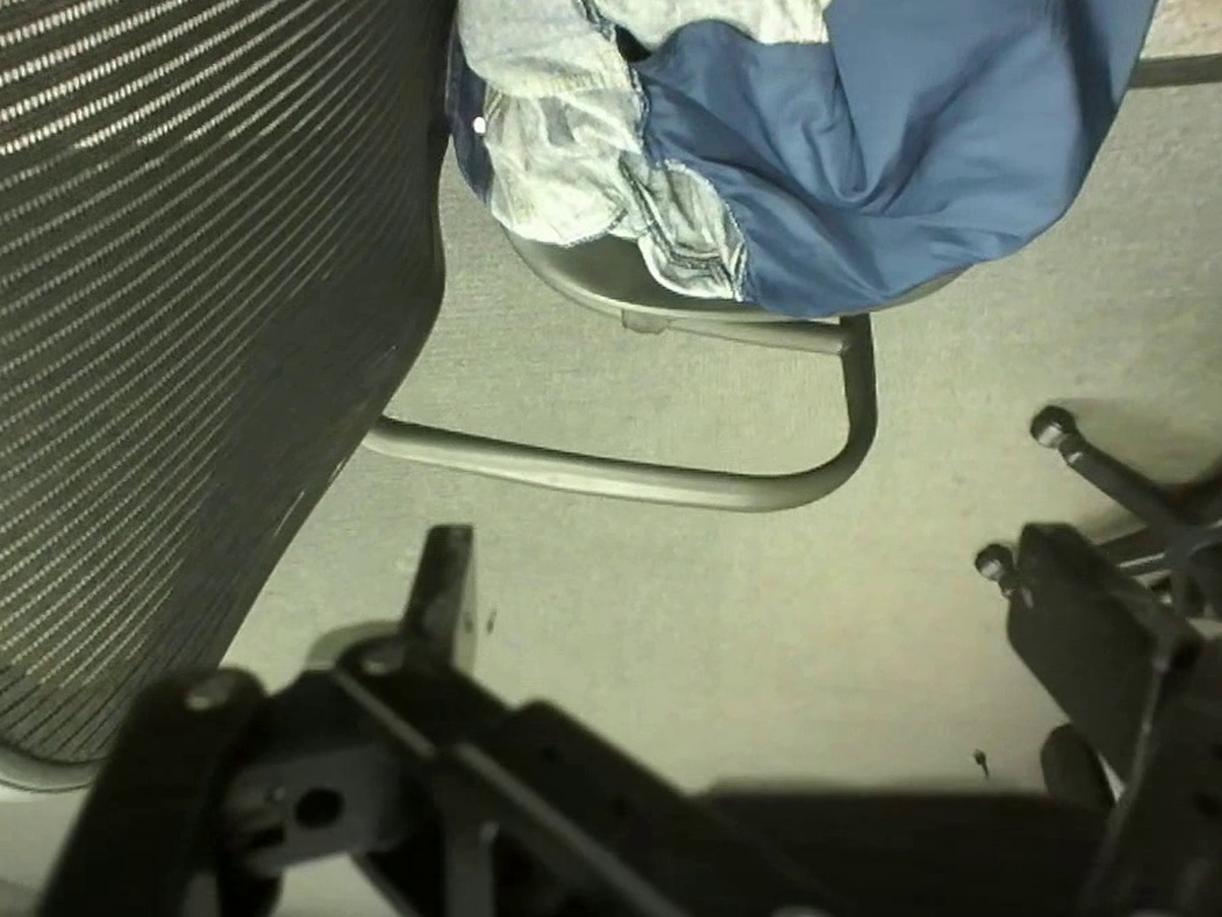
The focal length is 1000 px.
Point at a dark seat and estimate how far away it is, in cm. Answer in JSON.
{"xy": [611, 275], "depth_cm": 74.6}
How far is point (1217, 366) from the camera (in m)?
1.437
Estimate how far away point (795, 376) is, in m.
1.477
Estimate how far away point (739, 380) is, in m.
1.482
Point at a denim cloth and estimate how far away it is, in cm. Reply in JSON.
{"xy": [870, 142], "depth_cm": 54.5}
